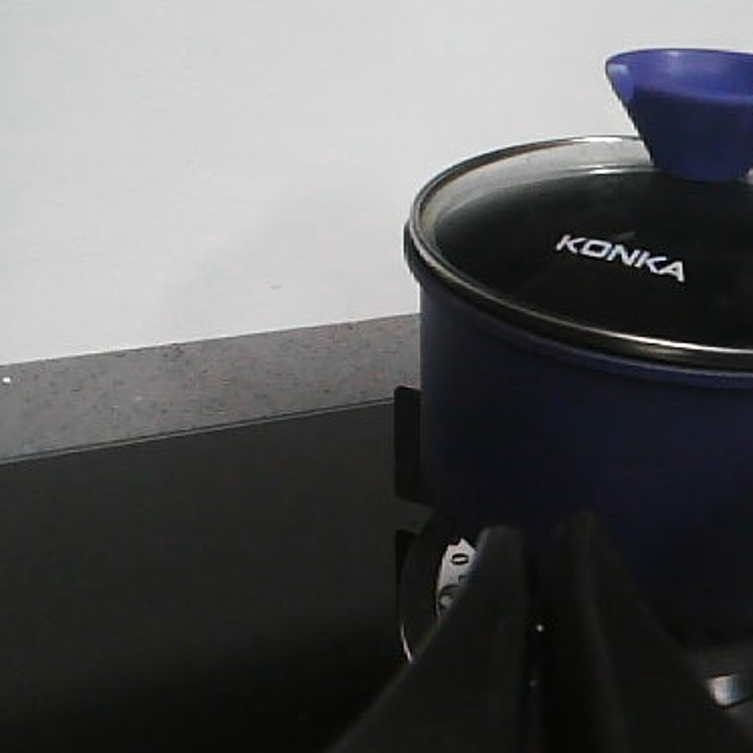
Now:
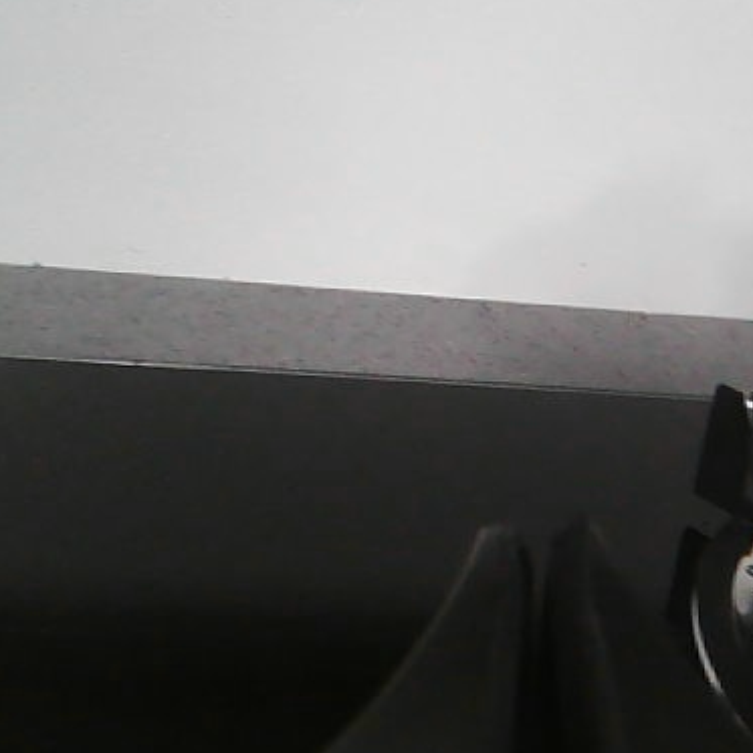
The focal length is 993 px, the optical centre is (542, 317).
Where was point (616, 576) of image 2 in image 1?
on the gripper
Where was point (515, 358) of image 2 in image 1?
[214, 398]
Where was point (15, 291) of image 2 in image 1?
out of view
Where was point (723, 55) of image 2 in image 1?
[366, 57]
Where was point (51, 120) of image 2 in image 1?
out of view
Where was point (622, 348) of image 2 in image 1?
[328, 363]
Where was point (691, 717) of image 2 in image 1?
on the gripper
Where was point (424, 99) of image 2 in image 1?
[54, 147]
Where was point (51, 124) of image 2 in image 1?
out of view
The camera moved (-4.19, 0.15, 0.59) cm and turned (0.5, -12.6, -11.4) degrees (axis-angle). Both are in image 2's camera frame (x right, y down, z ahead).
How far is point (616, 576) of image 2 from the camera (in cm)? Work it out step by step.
Same point in image 1: it moves with the camera, so can't triangulate
Depth ≈ 9.9 cm
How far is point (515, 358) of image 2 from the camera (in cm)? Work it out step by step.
Same point in image 1: (214, 398)
Lens distortion: small
Corrected for the turn = (214, 398) rotated by (-0.5, 12.6, 11.4) degrees = (432, 360)
Parallax in x = 432 − 515 = -83 px
Pixels from centre = 432 − 542 = -110 px
Depth = (focal length × move right − pixels from centre × move ahead) / parallax = (993 × (-4.19) − (-110) × 0.59) / (-83) = (-4160.67 − (-64.9)) / (-83) = -4095.77 / (-83) = 49.3 cm
